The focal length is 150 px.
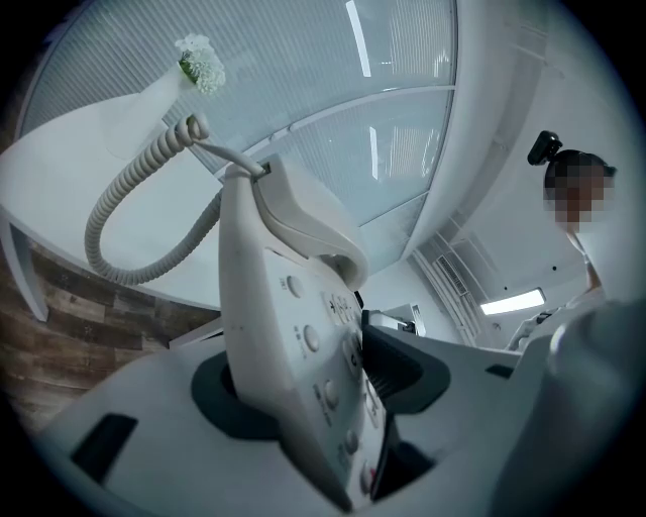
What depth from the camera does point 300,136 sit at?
626 mm

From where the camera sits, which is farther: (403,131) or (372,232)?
(372,232)

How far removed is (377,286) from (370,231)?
2.043 meters

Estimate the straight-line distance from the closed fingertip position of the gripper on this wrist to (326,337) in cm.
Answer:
4.6

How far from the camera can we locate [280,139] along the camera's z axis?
60.0cm

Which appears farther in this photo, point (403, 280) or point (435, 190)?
point (403, 280)

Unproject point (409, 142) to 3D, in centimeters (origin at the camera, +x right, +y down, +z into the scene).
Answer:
(62.4, -83.6, 87.2)

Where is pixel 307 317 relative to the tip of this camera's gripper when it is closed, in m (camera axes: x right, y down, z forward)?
(-0.015, -0.028, -0.049)

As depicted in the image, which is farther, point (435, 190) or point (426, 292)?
point (426, 292)

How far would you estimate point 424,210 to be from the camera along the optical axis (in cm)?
182.7

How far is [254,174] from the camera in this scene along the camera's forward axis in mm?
66

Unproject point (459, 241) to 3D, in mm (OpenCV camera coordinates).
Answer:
(2846, -313, 2556)

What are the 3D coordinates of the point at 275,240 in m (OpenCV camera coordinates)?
(-0.022, -0.007, 0.065)

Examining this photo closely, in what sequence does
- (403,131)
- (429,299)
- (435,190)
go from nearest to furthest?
(403,131) → (435,190) → (429,299)

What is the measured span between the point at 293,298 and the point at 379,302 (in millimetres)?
3581

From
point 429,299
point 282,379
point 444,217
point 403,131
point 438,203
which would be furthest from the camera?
point 429,299

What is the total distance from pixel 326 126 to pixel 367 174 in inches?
19.18

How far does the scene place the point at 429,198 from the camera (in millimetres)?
1618

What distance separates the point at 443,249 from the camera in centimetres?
299.5

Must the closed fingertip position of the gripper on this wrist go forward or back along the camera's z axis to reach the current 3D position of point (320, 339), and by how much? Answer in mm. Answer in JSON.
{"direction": "back", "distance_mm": 48}

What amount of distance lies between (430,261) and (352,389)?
157.31 inches

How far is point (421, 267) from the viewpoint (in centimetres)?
323.9

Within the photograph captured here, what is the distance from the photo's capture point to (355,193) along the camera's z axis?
3.669 feet

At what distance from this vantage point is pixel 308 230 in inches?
2.76

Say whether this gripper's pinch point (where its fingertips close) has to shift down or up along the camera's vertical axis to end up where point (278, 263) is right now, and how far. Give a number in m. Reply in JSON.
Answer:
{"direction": "up", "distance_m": 0.051}

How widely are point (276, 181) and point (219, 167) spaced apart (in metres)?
0.784

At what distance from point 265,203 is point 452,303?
388.1 centimetres
